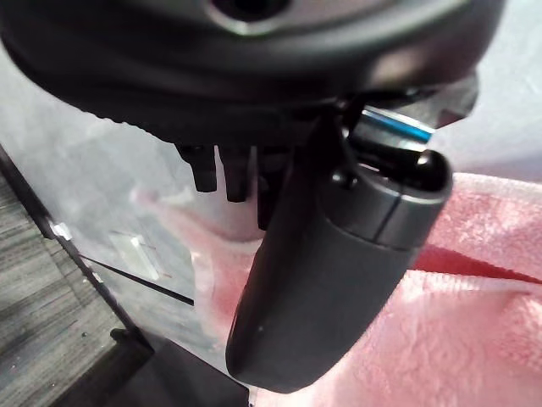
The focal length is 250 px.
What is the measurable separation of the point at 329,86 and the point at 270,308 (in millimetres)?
56

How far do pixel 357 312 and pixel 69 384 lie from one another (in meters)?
0.99

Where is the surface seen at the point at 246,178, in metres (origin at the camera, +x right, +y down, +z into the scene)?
(-0.014, -0.018, 0.138)

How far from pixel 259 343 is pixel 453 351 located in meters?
0.08

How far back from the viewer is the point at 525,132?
0.300 feet

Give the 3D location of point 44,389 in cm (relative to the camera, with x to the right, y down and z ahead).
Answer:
(-60.2, 47.2, 65.6)

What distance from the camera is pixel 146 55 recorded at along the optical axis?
0.04 meters

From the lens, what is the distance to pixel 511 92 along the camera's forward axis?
0.290 ft

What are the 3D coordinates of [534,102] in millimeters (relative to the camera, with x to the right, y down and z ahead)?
(92, -38, 87)

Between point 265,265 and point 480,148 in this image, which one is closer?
point 265,265

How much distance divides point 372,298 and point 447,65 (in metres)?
0.05

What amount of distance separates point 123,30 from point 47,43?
0.052ft

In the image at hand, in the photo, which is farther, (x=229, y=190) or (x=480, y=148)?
(x=229, y=190)

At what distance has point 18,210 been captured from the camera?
61.6 centimetres

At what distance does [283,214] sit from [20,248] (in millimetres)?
843

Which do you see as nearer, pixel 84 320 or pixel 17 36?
pixel 17 36

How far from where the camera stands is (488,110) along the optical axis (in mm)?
94

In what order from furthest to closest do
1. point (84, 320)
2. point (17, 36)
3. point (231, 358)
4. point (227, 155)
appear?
point (84, 320), point (227, 155), point (231, 358), point (17, 36)

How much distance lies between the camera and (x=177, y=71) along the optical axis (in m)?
0.05

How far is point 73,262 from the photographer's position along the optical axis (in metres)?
0.72

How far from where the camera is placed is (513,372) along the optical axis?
93 millimetres

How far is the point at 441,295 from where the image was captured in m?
0.11

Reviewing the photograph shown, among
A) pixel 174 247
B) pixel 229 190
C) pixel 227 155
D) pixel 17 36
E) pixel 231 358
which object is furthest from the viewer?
pixel 174 247
